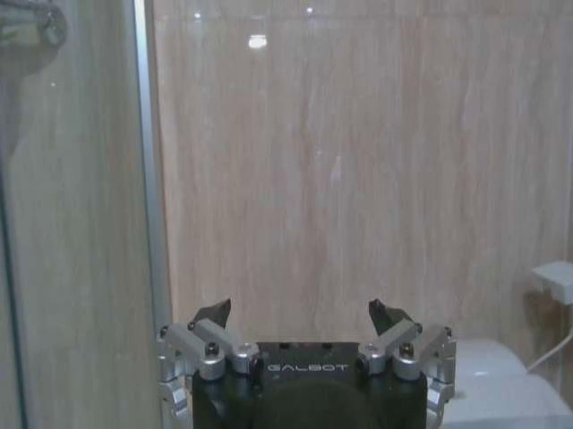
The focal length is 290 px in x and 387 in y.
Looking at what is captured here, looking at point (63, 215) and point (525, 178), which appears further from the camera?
point (525, 178)

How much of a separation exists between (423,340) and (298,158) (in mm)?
583

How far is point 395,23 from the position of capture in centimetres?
69.8

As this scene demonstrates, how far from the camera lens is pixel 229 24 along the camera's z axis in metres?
0.674

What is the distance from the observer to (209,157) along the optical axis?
26.99 inches

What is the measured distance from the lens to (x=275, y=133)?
69.5 centimetres

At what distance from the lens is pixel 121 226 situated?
613 millimetres

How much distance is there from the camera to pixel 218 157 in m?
0.687

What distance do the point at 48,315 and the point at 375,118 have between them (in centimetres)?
82.2

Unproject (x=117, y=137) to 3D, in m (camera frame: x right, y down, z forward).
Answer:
(-0.353, -0.133, 0.596)

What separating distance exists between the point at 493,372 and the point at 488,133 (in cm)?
43.8

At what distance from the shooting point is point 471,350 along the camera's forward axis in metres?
0.630

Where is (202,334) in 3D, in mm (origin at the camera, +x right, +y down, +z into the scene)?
(-45, 43, 150)

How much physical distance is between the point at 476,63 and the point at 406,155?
249mm

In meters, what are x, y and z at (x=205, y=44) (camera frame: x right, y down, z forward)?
(-0.195, -0.313, 0.673)

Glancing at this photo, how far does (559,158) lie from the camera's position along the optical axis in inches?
29.05

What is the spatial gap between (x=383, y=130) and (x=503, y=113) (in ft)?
1.029

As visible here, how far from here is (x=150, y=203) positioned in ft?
2.121

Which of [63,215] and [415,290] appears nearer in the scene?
[63,215]

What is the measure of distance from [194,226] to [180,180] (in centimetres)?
8.8
